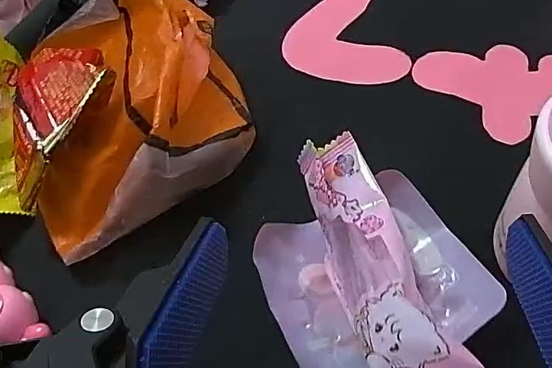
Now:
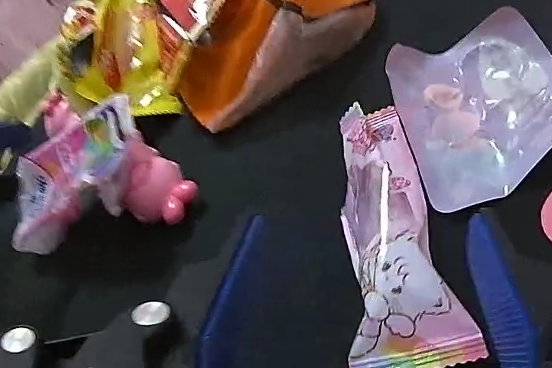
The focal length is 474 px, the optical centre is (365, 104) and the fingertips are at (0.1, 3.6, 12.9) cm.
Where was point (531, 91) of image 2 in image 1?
[424, 271]
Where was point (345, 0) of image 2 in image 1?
[220, 125]
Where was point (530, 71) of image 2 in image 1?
[423, 246]
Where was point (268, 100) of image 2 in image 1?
[131, 232]
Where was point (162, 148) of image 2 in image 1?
[17, 268]
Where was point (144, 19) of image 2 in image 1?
[10, 85]
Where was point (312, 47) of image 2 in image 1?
[177, 185]
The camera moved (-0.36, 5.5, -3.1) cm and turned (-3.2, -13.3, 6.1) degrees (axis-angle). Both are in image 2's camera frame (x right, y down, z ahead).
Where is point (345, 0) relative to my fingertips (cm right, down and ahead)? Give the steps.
Match in image 1: (220, 125)
Lens distortion: small
Without the rotation = (220, 125) rotated by (3.2, 13.3, -6.1) degrees = (336, 107)
Shift in y = 107 - 0 = 107 px
Pixels from centre = 107 - 104 = 3 px
Depth = (focal length · move down - pixels from centre · move ahead) / shift = (474 · 5.5 - 3 · (-3.1)) / 107 = (2607 - (-9.3)) / 107 = 2616.3 / 107 = 24.5 cm
Right of the camera = (x - centre x) · depth / focal length = (345 - 365) · 24.5 / 474 = -1.0 cm
Down from the camera = (y - centre y) · depth / focal length = (0 - 104) · 24.5 / 474 = -5.4 cm
From the fingertips = (right, down, depth) - fingertips = (-1.0, -5.4, 24.5) - (0.1, 3.6, 12.9) = (-1.1, -9.0, 11.6) cm
Is that point where the fingertips would close? no
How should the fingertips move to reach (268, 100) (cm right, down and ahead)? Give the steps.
Match in image 1: (131, 232)
Lens distortion: too large to triangulate
Estimated depth ≈ 23.3 cm
Right of the camera = (x - centre x) · depth / focal length = (268 - 365) · 23.3 / 474 = -4.8 cm
Down from the camera = (y - centre y) · depth / focal length = (100 - 104) · 23.3 / 474 = -0.2 cm
From the fingertips = (right, down, depth) - fingertips = (-4.8, -0.2, 23.3) - (0.1, 3.6, 12.9) = (-4.9, -3.8, 10.4) cm
Is that point where the fingertips would close? no
